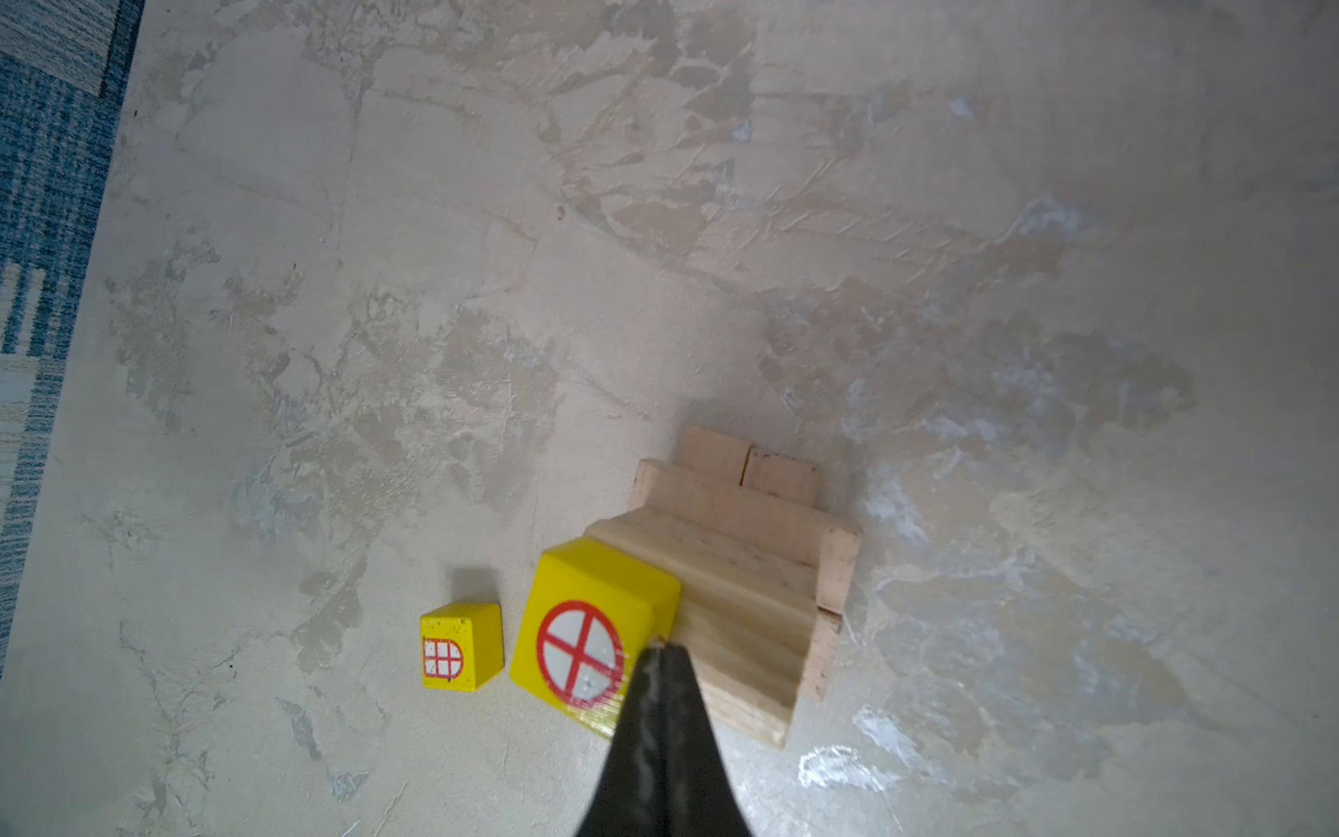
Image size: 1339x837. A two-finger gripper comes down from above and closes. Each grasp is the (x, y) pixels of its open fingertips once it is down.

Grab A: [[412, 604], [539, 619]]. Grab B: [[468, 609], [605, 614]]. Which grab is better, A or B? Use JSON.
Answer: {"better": "A", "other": "finger_hits_object"}

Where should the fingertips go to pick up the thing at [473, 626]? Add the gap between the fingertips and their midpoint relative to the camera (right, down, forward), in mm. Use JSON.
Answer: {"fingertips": [[413, 635], [536, 642]], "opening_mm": 70, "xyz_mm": [-87, 97, 216]}

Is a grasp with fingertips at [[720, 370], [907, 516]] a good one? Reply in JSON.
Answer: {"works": false, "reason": "slips"}

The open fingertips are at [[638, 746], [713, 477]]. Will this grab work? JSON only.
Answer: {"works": true}

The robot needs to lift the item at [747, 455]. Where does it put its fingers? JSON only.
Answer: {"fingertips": [[586, 499], [837, 711]]}

